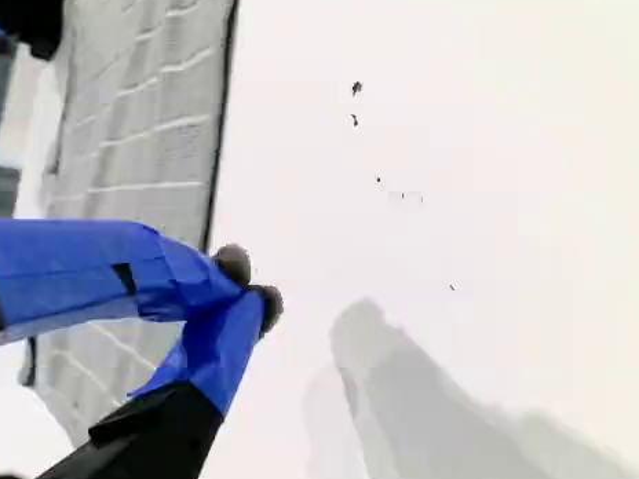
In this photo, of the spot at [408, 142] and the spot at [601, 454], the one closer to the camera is the spot at [601, 454].
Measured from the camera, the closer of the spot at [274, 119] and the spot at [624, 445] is the spot at [624, 445].
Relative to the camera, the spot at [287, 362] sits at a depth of 17.2 cm.
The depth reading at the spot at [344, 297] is 15.5 cm.
